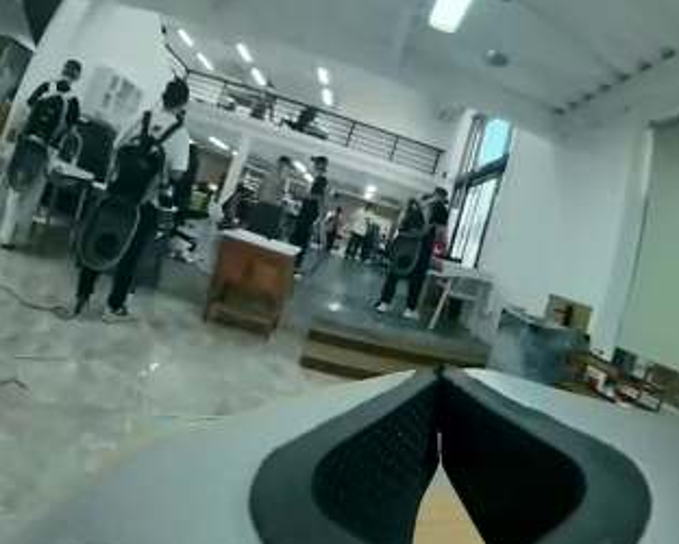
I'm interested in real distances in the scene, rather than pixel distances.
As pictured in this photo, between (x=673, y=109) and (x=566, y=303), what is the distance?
1732 millimetres

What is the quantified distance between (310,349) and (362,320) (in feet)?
2.54

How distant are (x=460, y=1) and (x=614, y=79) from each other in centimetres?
161.7

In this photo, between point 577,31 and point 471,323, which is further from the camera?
point 471,323

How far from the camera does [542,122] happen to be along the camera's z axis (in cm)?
272.4

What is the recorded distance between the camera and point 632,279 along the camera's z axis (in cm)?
184.0

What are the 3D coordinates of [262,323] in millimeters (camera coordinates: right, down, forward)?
(-650, 433, 2881)

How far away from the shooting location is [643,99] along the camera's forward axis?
1567 mm

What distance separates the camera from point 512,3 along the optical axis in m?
1.54

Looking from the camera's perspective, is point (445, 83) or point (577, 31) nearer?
point (577, 31)

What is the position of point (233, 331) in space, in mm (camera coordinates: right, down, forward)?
(-858, 491, 2773)

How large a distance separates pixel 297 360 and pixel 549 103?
335.1 centimetres

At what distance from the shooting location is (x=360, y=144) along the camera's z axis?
16.033 feet

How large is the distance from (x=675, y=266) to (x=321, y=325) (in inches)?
109.57

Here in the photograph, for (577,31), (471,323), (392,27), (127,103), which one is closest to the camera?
(577,31)

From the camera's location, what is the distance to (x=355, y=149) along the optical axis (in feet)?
16.14

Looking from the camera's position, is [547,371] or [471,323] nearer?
[547,371]

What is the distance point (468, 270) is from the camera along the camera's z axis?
3.23m

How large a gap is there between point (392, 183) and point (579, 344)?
3617 millimetres

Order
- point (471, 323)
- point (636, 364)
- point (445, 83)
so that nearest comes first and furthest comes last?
1. point (636, 364)
2. point (445, 83)
3. point (471, 323)

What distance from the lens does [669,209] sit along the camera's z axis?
5.054 ft

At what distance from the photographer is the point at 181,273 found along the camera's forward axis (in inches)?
122.97

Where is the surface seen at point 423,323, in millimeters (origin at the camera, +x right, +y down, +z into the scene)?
(917, 594, 3657)
